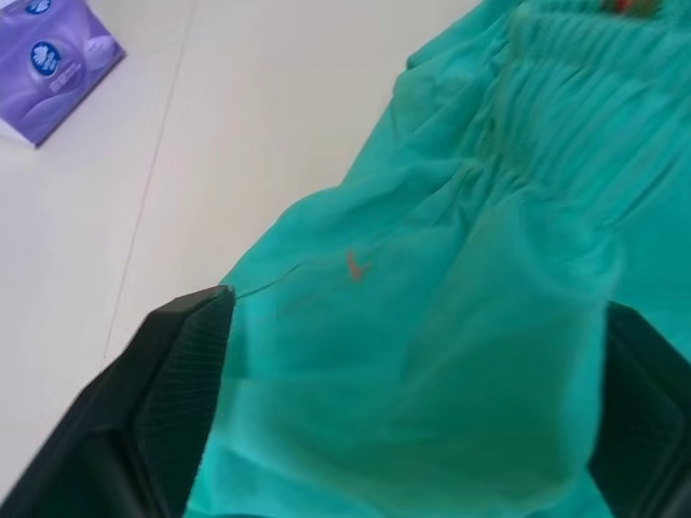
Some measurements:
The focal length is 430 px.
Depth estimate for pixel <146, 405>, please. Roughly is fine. around 6 centimeters
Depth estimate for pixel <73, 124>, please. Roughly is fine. around 35 centimeters
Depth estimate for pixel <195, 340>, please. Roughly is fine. around 8 centimeters
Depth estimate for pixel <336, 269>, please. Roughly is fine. around 13 centimeters
